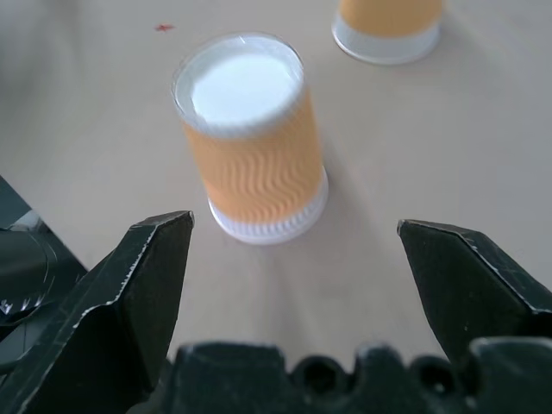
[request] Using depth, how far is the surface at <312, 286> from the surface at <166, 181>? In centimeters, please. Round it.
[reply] 11
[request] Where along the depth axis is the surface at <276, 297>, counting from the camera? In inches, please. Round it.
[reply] 7
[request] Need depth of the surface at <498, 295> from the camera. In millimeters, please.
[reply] 63
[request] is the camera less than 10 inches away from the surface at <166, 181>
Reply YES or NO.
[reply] YES
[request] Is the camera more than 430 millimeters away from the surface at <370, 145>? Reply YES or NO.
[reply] NO
